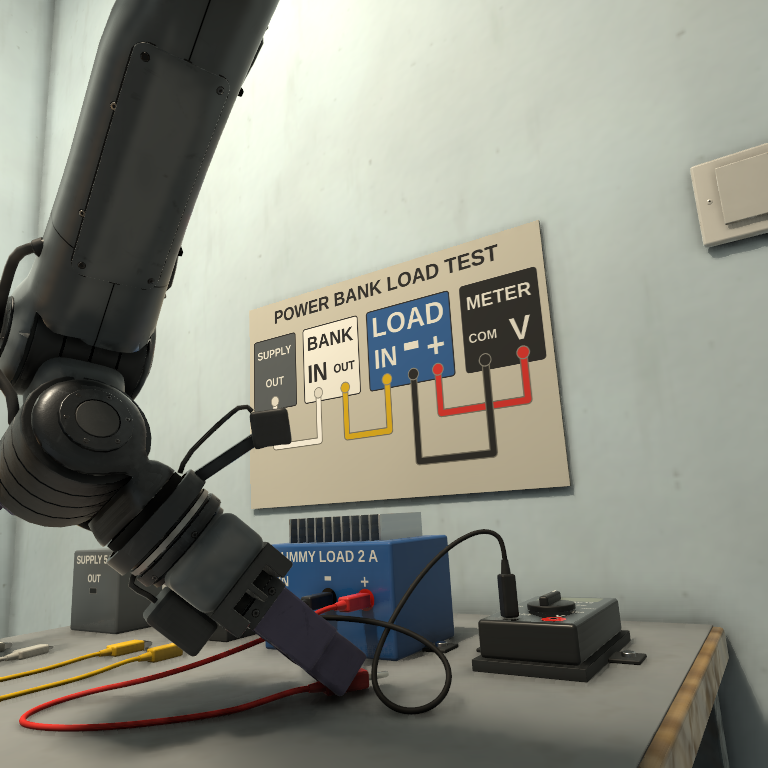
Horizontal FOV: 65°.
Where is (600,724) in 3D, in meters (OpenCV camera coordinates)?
(0.111, 0.175, 0.308)

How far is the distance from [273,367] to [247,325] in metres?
0.099

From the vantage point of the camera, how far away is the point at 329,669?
371 millimetres

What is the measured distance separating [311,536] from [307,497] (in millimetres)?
262

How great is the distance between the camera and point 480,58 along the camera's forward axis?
77.0cm

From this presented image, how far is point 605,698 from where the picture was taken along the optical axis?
1.145 ft

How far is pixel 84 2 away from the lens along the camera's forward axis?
1.404 metres

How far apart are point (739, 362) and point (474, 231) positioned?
328mm

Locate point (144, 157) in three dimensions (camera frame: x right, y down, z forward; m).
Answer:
(-0.121, -0.114, 0.303)

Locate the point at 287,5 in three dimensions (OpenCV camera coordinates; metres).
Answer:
(-0.160, -0.627, 0.997)

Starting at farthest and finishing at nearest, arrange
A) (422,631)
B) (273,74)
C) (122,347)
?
(273,74), (422,631), (122,347)

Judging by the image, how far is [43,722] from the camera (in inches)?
14.26

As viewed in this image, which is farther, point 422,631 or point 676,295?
point 676,295

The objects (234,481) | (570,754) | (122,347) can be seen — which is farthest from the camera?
(234,481)

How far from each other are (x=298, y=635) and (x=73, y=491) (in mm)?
155

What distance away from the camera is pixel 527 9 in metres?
0.742

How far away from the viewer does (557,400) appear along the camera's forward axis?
25.29 inches

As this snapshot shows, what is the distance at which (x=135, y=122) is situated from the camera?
0.955ft

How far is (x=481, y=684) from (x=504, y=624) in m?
0.045

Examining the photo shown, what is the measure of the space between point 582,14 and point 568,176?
0.650ft

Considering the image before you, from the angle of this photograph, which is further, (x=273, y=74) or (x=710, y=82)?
(x=273, y=74)

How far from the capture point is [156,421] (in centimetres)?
102.2
